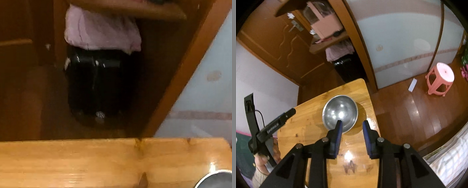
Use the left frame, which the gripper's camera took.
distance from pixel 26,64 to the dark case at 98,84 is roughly 64.5 cm
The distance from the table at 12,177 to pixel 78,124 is 82.1 cm.
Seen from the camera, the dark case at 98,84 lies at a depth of 83.6 cm.
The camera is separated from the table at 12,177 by 20.6 cm.
